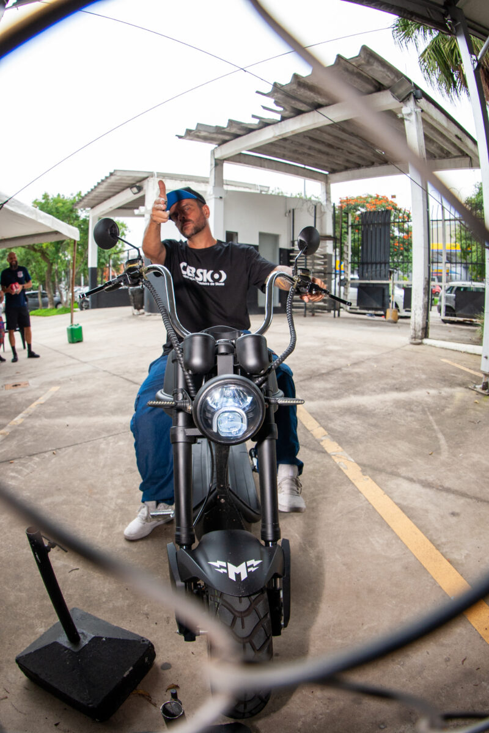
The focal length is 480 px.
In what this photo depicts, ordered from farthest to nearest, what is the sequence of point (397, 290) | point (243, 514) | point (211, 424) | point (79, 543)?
1. point (397, 290)
2. point (243, 514)
3. point (211, 424)
4. point (79, 543)

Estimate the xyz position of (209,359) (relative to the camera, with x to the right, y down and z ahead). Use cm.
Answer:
(-11, -2, 159)

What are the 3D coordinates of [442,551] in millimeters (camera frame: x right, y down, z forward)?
(990, 926, 2395)

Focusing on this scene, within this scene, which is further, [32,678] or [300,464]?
[300,464]

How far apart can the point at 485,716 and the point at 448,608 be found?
1224mm

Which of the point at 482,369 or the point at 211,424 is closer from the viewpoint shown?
the point at 211,424

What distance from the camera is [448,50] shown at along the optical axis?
7.17m

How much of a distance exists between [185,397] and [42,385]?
5102 mm

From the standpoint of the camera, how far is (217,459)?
1.83 m

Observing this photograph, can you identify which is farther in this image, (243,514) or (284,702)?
(243,514)

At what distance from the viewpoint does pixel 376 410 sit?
4656 mm

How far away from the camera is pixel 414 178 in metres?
0.79

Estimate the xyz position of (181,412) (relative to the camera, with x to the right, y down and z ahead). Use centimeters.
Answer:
(-21, 16, 165)

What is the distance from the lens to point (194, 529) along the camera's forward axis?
1810 mm

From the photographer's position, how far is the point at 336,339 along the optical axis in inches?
344

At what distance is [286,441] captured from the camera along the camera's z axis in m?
2.80

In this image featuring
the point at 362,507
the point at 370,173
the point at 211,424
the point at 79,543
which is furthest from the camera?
the point at 370,173

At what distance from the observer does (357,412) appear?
4.62 metres

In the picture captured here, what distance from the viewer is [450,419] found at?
438cm

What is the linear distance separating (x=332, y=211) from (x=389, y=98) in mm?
6113

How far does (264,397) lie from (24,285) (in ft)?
25.5

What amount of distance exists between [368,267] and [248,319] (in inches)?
422

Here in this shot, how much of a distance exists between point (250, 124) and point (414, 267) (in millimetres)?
4921
